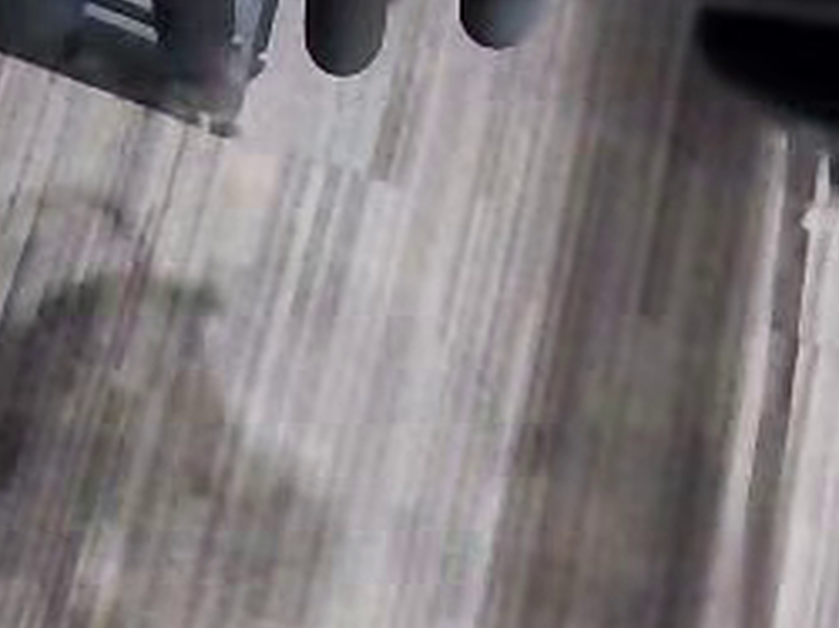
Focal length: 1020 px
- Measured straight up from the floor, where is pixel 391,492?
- 0 mm
